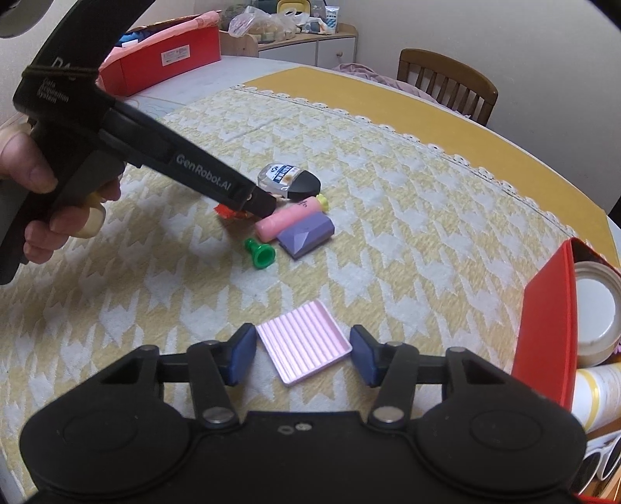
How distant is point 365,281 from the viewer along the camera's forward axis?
0.193 m

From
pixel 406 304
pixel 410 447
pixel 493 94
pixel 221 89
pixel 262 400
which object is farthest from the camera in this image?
pixel 493 94

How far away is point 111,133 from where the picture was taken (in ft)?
0.303

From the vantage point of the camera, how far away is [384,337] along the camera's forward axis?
0.552ft

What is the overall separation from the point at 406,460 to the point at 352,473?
0.011 metres

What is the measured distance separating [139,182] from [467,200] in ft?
1.111

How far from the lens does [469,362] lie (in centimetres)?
8.0

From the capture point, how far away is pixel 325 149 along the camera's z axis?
294 mm

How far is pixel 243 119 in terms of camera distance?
339mm

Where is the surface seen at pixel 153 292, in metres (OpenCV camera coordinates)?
(-0.105, 0.019, 0.180)

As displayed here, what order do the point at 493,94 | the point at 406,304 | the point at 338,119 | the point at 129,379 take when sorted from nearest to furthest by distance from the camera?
the point at 129,379
the point at 406,304
the point at 338,119
the point at 493,94

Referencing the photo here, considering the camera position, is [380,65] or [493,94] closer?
[493,94]

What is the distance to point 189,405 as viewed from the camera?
0.134m

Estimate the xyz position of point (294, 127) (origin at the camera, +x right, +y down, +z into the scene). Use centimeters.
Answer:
(-1.3, -16.8, 32.4)

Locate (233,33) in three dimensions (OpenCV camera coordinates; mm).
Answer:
(-178, -577, 532)

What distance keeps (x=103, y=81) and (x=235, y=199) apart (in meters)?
0.622

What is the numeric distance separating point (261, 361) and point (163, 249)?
0.118 meters

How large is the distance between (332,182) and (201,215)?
0.121 meters

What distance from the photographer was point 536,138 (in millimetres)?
756

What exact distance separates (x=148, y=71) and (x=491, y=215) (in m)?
0.692

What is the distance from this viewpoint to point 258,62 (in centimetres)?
55.8

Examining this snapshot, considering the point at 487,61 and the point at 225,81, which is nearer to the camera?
the point at 225,81

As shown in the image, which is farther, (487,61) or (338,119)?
(487,61)
